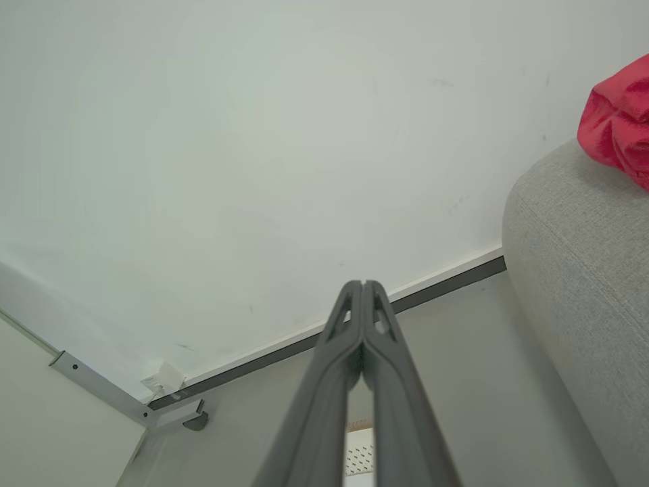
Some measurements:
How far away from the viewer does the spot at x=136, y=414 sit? That's 918 mm.
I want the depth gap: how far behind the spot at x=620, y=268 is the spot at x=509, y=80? Around 327 mm, I think.
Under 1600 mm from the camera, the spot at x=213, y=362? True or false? True
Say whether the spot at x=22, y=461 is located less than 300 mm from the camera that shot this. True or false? False
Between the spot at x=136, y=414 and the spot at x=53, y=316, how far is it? Around 365 mm, point to point.
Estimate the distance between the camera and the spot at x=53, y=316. Maybe 980 mm.
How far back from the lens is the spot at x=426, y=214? I'd estimate 682 mm.
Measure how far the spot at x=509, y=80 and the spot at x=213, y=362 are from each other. My estimate is 1016 mm.
